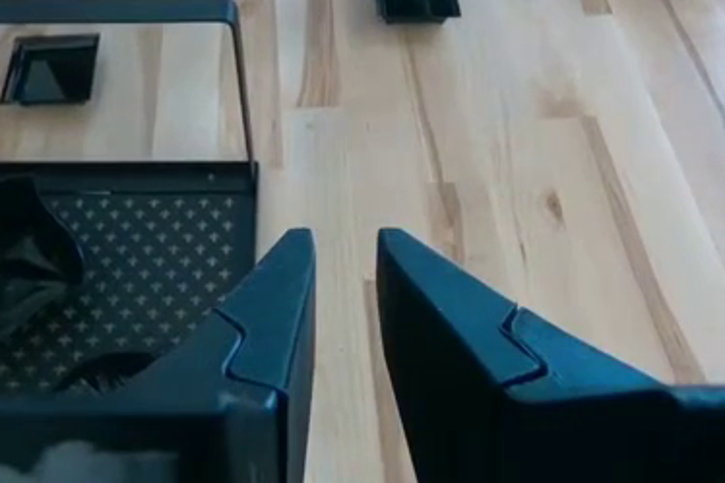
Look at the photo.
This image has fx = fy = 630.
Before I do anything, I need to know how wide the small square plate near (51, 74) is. I'd put it at 62mm.
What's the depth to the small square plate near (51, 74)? Approximately 452mm.
